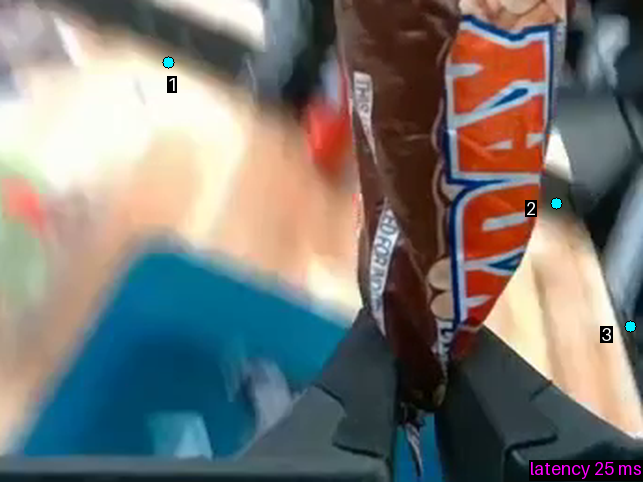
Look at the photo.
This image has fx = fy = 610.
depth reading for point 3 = 23.3 inches
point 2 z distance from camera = 26.7 inches
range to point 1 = 24.1 inches
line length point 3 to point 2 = 6.4 inches
